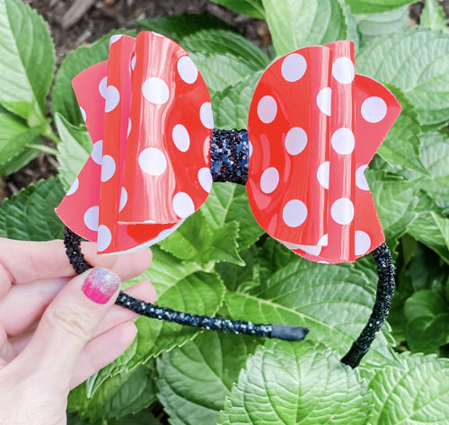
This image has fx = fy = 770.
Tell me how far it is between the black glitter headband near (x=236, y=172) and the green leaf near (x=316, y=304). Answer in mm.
About 136 millimetres.
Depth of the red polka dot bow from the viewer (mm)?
Looks like 275 millimetres.
